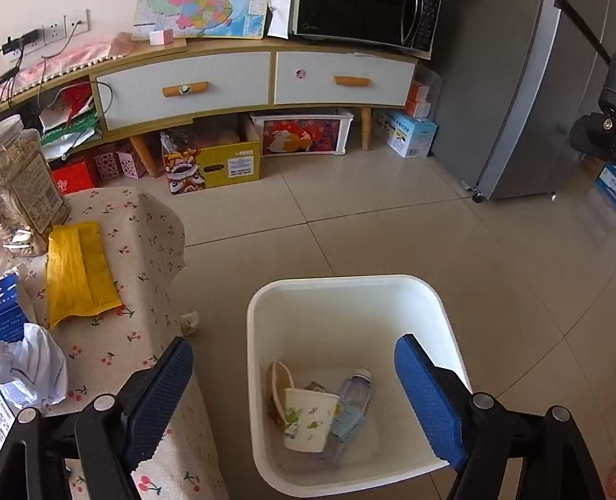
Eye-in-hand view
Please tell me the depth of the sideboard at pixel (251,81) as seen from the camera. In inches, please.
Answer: Depth: 28.9 inches.
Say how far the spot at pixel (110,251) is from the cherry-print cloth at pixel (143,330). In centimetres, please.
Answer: They're about 10.9 centimetres apart.
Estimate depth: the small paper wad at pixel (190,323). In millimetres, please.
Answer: That's 537 millimetres.
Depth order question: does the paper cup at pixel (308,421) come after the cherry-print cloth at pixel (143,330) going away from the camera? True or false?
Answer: true
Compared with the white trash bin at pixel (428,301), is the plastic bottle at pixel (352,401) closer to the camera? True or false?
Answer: false
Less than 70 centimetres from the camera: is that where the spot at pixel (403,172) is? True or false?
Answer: false
